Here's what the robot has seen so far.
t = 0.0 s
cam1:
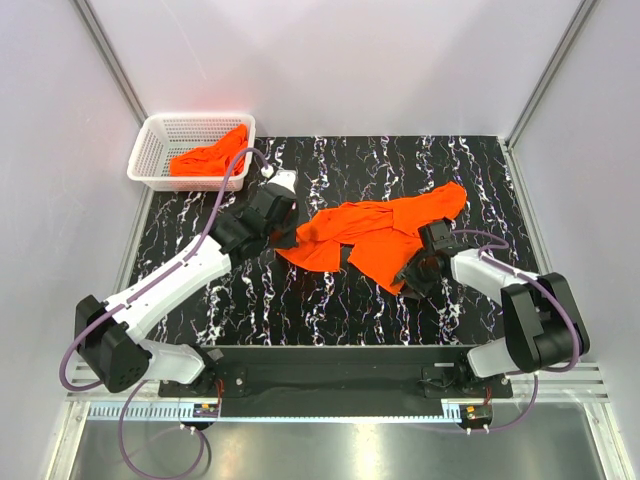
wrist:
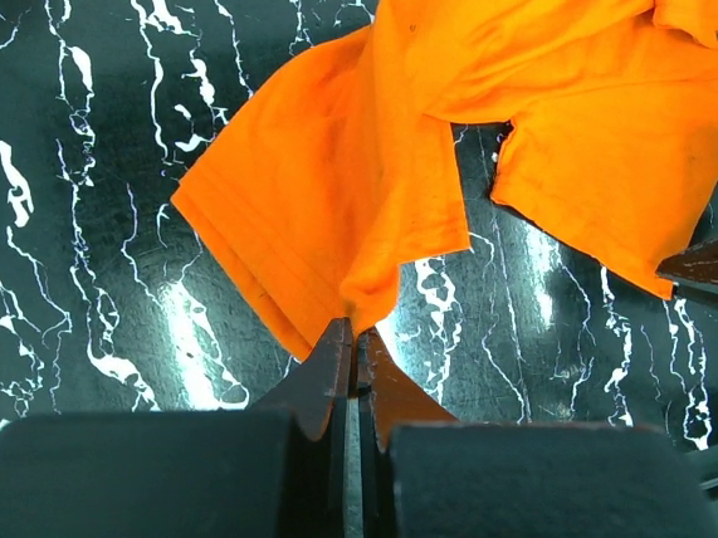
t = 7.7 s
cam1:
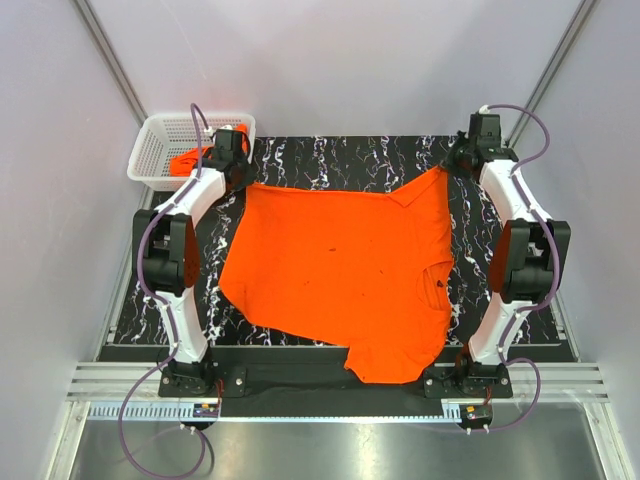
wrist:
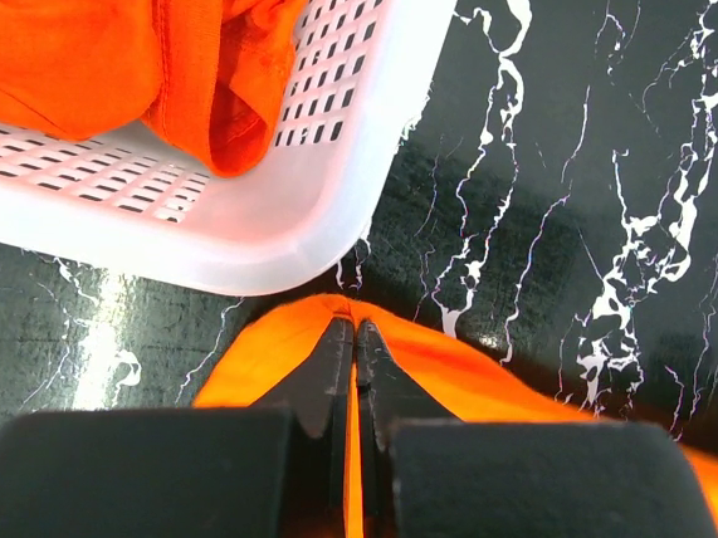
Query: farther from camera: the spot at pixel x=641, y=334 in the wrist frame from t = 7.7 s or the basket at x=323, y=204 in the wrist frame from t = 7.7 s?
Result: the spot at pixel x=641, y=334 in the wrist frame from t = 7.7 s
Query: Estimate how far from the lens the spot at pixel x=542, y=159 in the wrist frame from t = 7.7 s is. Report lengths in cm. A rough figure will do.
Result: roughly 26 cm
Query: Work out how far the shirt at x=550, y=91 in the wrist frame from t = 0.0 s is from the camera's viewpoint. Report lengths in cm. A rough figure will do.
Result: roughly 33 cm
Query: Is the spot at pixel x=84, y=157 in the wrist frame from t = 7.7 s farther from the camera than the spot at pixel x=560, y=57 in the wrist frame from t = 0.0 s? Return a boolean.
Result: false
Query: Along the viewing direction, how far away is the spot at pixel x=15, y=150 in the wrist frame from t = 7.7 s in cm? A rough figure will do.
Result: roughly 14 cm
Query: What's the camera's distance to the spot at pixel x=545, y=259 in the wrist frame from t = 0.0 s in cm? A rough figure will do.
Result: roughly 35 cm
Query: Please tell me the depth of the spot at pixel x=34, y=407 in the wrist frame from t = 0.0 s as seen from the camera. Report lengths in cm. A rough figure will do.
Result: roughly 31 cm
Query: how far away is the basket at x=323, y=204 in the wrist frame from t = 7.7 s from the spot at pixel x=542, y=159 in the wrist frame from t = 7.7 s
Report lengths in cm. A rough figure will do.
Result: roughly 17 cm
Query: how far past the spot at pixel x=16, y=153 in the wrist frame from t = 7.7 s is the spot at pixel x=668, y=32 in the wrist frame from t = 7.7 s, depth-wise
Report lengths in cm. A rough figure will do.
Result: roughly 13 cm
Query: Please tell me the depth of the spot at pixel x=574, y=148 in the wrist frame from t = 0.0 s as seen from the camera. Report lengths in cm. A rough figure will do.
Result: roughly 35 cm
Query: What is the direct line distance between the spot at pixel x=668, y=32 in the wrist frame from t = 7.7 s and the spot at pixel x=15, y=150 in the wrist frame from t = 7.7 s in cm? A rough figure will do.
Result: roughly 32 cm
